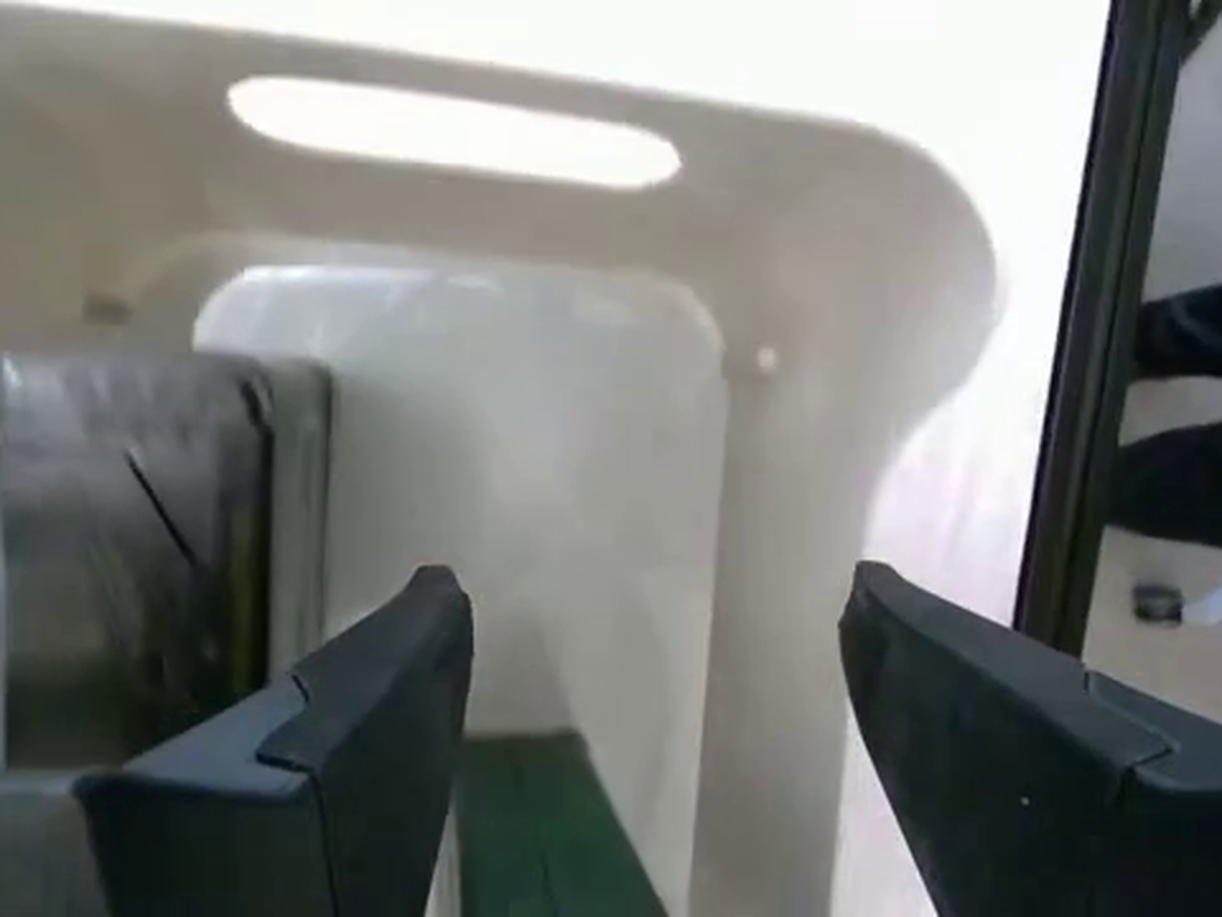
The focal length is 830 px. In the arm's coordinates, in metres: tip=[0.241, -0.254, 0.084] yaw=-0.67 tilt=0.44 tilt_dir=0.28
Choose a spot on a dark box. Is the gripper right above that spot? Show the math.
Dark box: at (141, 561)
Going straight down, the gripper lands at: (537, 554)
Gap right in the image ≈ -0.059 m
Gap up in the image ≈ 0.010 m
Image right, in the arm's axes = (cos(yaw), sin(yaw)) = (cos(-0.67), sin(-0.67)) = (0.784, -0.621)
Image up, in the arm's axes = (-sin(yaw), cos(yaw)) = (0.621, 0.784)
Move = gap right × image right + gap up × image up = -0.059 × (0.784, -0.621) + 0.010 × (0.621, 0.784) = (-0.040, 0.044) m
Goal = tip + move = (0.241, -0.254) + (-0.040, 0.044) = (0.201, -0.210) m
Length of the move = √((-0.040)² + 0.044²) = 0.059 m
Lined up (within 0.02 m)? 0.059 ≥ 0.02, so no
